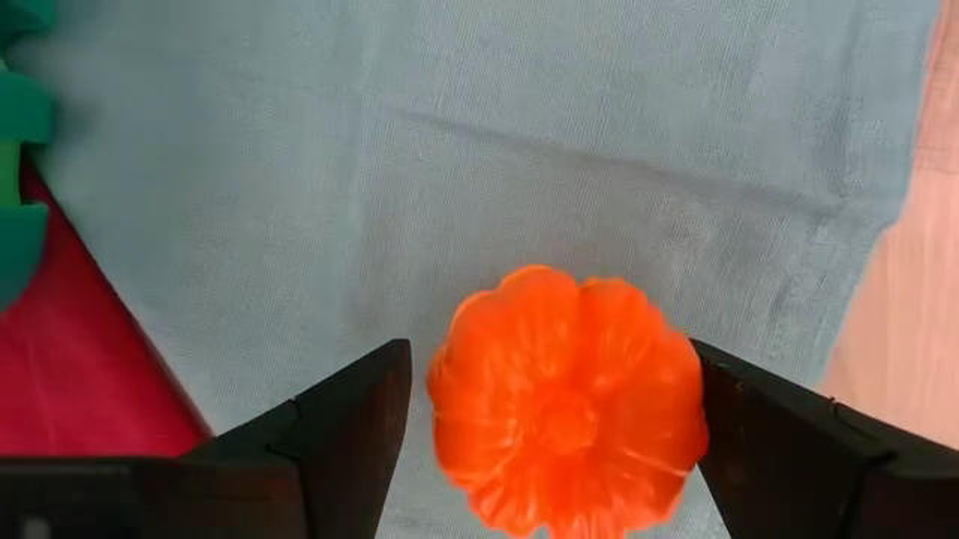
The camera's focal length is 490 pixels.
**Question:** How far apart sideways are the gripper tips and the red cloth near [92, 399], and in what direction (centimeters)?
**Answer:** left 10.8 centimeters

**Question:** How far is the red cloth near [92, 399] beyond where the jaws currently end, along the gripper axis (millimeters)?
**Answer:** 5 millimeters

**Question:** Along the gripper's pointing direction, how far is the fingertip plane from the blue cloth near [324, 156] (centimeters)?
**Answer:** 1.5 centimeters

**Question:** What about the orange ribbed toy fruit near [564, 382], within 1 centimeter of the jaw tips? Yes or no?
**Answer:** no

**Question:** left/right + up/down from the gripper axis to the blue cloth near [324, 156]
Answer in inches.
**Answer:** left 1.8 inches; up 1.7 inches

